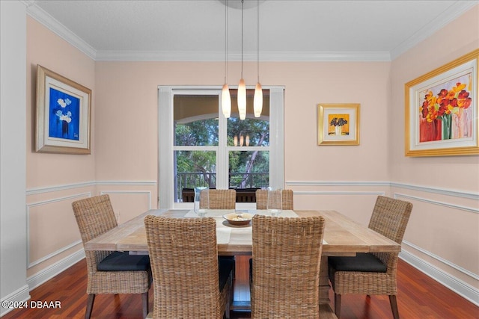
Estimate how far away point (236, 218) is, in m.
2.020
